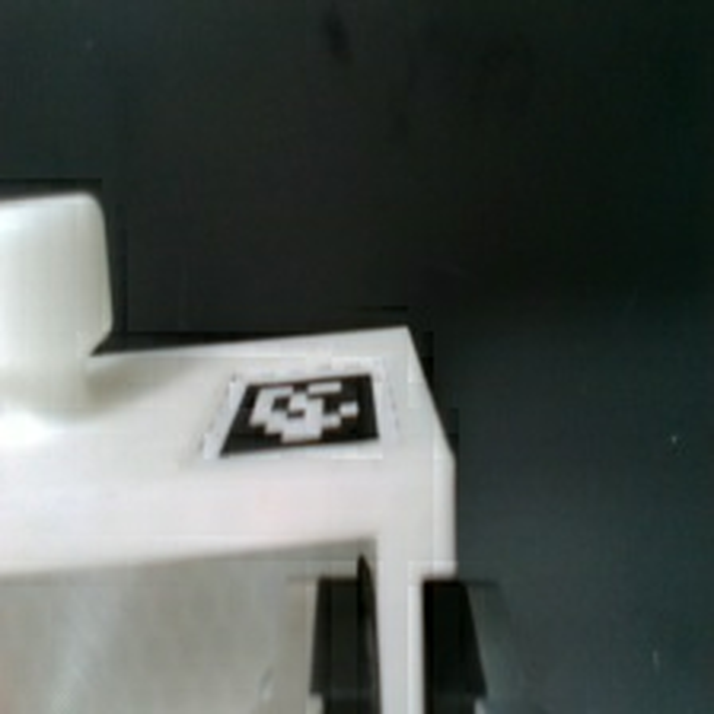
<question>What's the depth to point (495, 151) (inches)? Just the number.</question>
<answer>4</answer>
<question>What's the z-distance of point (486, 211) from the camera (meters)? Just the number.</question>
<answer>0.10</answer>
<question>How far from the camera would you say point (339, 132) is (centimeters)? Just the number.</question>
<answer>10</answer>
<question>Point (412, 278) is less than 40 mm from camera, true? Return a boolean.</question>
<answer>False</answer>
